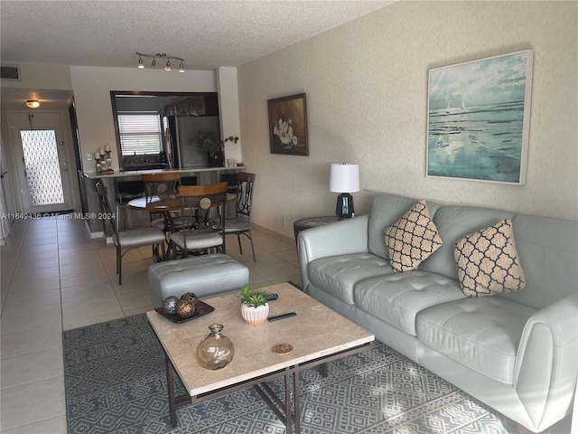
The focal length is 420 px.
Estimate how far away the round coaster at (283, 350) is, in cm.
185.4
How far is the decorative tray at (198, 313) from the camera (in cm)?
225.4
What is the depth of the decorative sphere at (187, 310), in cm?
219.3
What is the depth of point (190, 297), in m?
2.25
